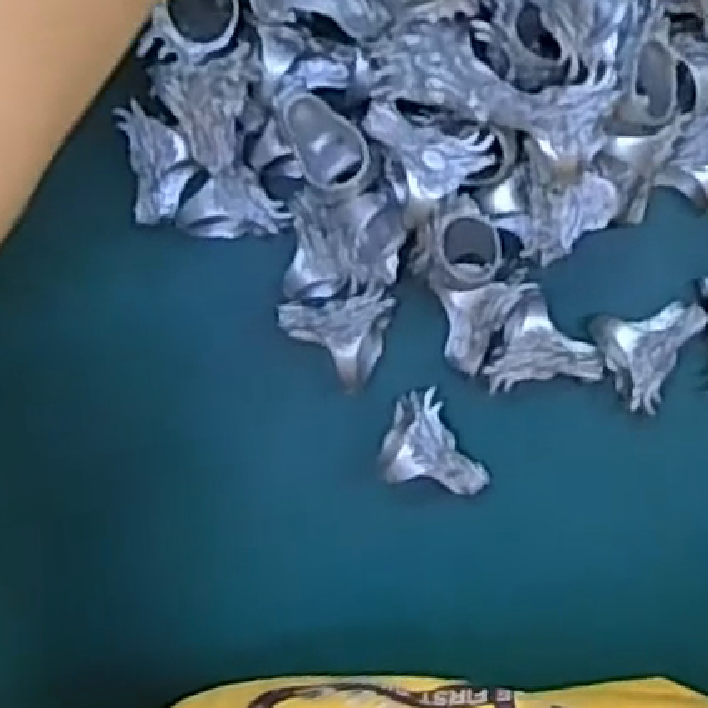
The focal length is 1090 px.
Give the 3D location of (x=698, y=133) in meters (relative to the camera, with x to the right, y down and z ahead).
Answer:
(0.110, -0.070, 0.348)

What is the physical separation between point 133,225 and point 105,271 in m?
0.019

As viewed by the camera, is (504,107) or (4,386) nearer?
(504,107)

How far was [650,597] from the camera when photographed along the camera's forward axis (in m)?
0.377

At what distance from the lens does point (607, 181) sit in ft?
1.109

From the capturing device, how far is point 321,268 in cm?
36.3

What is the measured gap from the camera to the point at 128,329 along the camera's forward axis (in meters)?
0.390

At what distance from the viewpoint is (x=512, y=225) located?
14.28 inches

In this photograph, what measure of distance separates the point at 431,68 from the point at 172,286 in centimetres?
12.4

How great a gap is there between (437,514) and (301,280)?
0.323ft

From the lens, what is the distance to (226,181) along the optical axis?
1.201 ft

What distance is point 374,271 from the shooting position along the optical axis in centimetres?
35.8

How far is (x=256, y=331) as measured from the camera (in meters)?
0.393

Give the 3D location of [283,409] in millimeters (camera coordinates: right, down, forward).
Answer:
(-25, 21, 395)

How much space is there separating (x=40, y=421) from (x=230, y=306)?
76 mm

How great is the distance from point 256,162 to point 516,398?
119 mm

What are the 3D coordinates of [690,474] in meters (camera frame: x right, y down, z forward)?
(0.118, 0.042, 0.373)

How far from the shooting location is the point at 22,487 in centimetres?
38.5

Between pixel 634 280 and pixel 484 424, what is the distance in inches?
2.82
